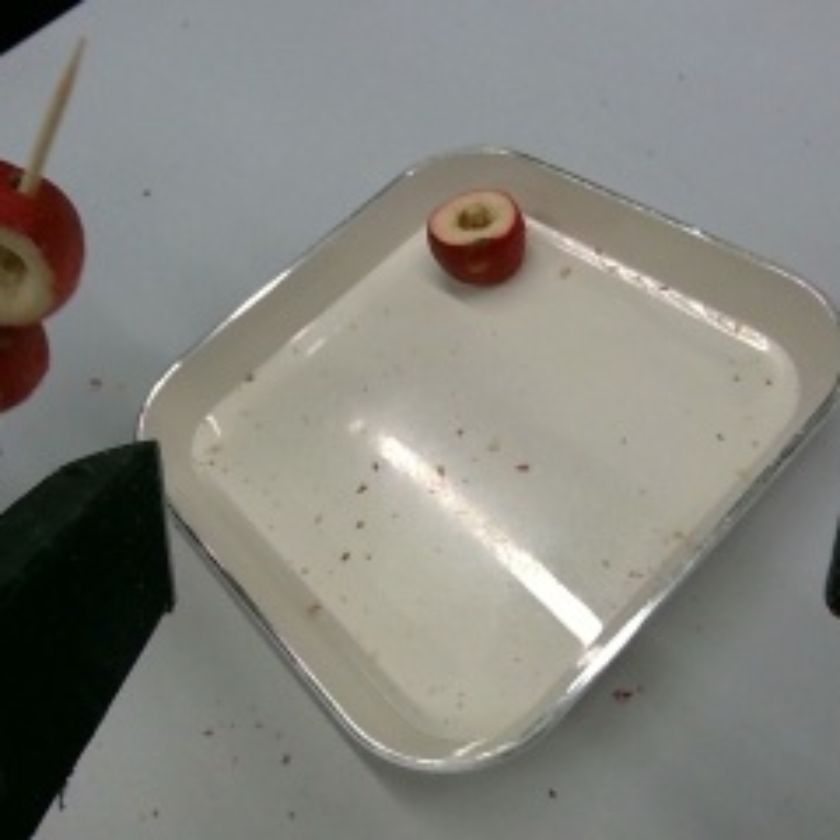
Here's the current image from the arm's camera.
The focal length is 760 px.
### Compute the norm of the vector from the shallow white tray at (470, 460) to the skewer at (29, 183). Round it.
Somewhere around 12 cm.

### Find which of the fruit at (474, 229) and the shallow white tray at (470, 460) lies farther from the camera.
The fruit, it's more distant.

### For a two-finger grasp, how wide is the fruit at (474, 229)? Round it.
I'd estimate 3 cm.

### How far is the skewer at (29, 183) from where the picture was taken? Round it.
14 cm.

